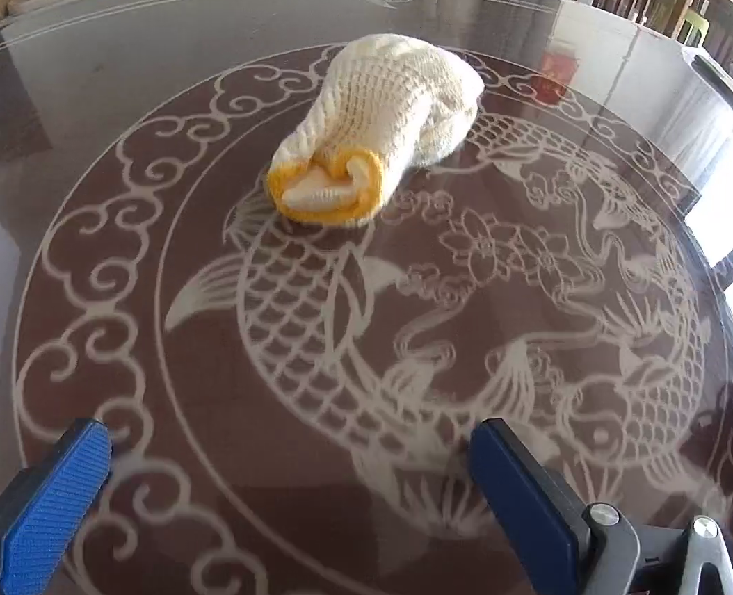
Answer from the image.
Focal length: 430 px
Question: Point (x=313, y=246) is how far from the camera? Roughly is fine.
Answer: about 144 millimetres

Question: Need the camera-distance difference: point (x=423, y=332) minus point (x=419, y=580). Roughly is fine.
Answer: about 37 millimetres

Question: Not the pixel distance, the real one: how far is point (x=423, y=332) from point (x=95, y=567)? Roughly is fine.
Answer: about 121 millimetres

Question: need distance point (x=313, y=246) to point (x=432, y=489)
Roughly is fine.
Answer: about 87 millimetres

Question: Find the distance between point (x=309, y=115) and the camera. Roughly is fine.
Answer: about 142 millimetres

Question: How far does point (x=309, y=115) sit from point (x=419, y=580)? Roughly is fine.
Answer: about 151 millimetres

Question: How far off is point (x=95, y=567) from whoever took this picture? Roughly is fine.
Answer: about 82 millimetres

